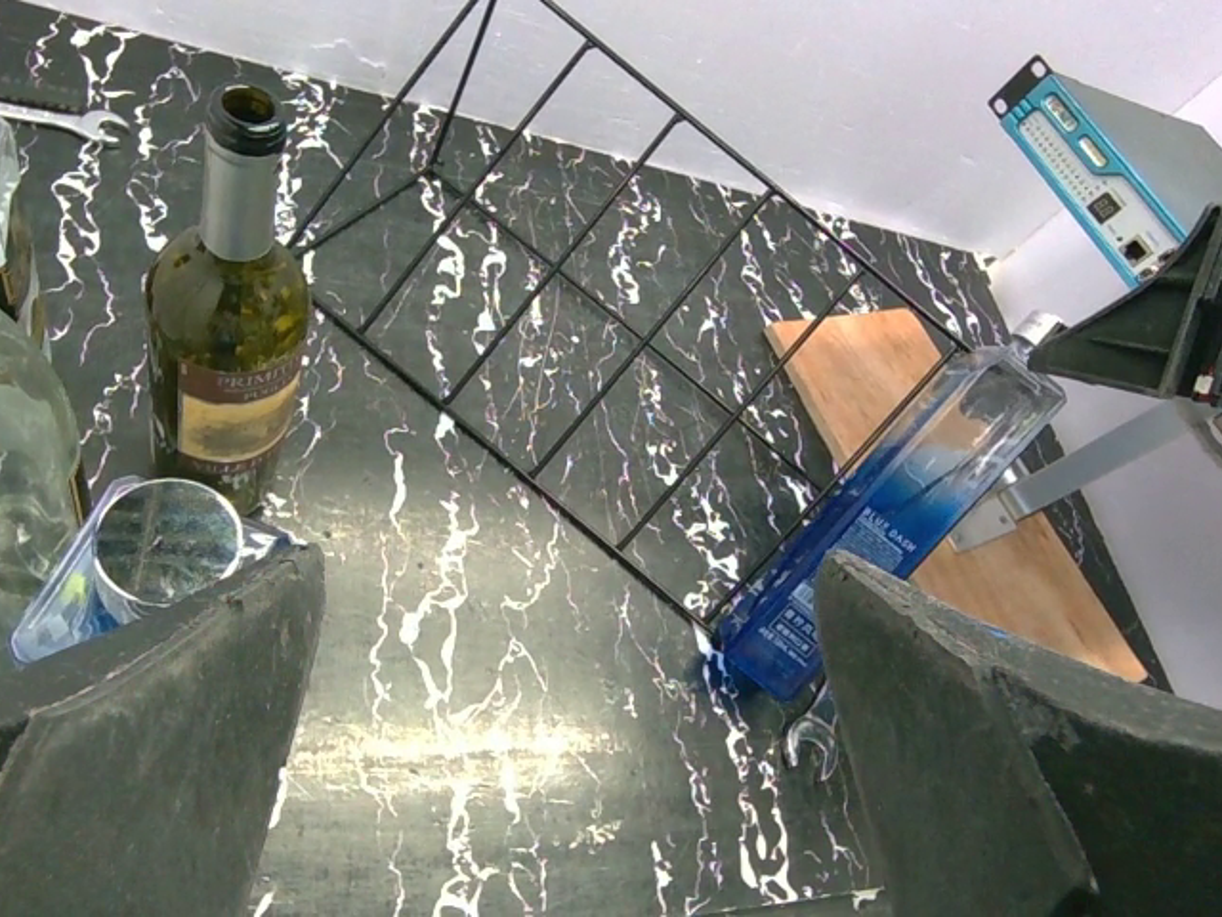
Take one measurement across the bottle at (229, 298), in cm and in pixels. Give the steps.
Physical size ≈ 7.0 cm
Opposite edges: (146, 298), (308, 298)
Size in the image = 308 - 146 = 162 px
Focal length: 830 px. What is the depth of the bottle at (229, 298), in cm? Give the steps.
Distance from the camera = focal length * physical size / size in the image = 830 * 7.0 / 162 = 35.9 cm
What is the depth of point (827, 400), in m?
0.786
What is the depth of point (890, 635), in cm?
11.2
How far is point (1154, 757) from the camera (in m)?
0.062
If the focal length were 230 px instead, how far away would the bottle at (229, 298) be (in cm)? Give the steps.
Distance from the camera = focal length * physical size / size in the image = 230 * 7.0 / 162 = 9.9 cm
